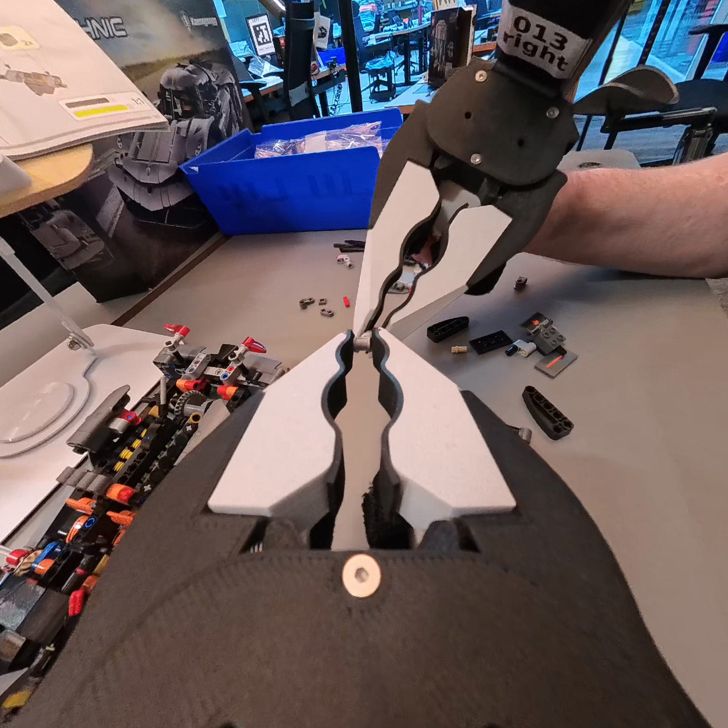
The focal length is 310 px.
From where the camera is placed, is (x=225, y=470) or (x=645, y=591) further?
(x=645, y=591)

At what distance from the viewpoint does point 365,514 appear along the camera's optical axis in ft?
0.603

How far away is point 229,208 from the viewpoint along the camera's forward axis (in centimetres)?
45.6

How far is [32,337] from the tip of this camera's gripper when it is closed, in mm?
459

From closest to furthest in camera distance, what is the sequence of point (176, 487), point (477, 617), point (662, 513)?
point (477, 617), point (176, 487), point (662, 513)

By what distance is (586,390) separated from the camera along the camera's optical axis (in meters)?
0.222

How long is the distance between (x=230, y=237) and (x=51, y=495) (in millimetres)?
403

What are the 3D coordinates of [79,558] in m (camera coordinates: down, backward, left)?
(0.104, -0.164, 0.153)

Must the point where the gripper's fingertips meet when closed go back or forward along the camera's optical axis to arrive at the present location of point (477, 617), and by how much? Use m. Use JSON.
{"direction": "back", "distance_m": 0.107}

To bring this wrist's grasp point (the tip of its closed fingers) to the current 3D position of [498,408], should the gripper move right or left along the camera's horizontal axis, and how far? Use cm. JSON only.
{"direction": "right", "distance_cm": 9.8}

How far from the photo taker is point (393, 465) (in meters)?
0.072

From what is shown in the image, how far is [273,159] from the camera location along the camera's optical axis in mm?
386

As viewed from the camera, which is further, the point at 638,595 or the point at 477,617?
the point at 638,595

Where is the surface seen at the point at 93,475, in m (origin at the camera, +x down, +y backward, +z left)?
(0.059, -0.163, 0.144)

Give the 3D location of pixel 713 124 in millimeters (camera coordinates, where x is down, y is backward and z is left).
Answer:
(-1166, -1485, -1700)

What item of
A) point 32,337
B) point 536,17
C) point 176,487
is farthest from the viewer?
point 32,337

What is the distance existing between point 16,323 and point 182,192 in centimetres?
27.6

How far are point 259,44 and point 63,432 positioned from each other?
14.796ft

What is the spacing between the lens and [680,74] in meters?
2.976

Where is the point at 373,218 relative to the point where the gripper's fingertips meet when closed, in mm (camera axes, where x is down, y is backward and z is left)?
(-62, -11, -5)

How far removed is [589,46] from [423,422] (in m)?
0.161

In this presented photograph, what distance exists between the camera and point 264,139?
555 mm

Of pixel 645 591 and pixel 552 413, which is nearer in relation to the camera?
pixel 645 591

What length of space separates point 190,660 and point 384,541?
0.147 meters

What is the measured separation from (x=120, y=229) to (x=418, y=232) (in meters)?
0.387

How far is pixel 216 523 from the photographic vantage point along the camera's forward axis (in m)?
0.060

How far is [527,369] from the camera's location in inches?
9.56
